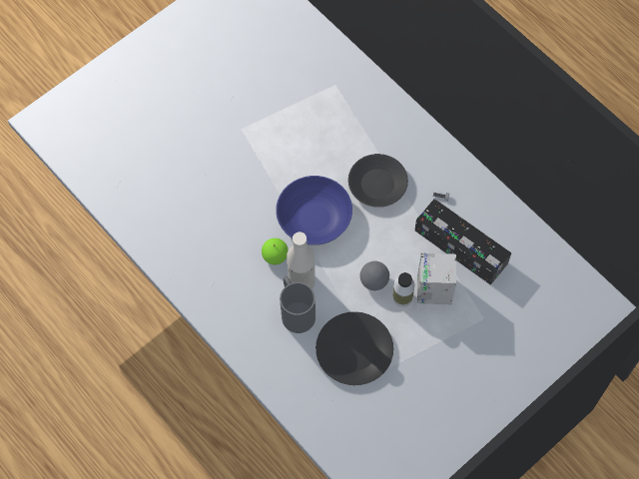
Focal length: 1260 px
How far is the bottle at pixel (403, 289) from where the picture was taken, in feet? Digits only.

9.0

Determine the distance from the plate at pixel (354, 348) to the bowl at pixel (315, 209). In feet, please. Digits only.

1.2

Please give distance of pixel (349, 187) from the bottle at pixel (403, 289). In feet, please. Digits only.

1.0

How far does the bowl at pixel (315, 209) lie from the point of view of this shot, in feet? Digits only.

9.6

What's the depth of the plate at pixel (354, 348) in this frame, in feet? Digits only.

9.1

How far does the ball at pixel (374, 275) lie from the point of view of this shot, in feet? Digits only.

9.1

